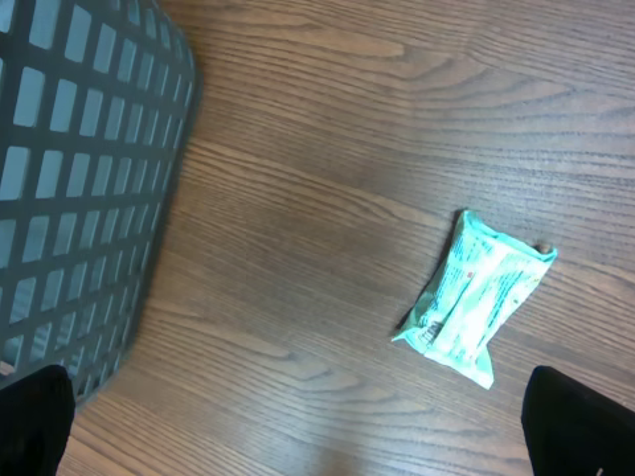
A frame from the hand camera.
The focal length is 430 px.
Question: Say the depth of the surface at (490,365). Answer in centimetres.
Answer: Depth: 36.3 centimetres.

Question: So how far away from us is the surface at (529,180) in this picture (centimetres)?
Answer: 35.1 centimetres.

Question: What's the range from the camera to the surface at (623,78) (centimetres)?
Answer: Around 33.3 centimetres.

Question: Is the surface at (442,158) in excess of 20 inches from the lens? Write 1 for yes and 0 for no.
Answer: 0

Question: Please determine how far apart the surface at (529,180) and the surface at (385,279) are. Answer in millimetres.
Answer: It's about 140 millimetres.

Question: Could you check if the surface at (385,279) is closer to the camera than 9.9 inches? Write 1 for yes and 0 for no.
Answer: 0

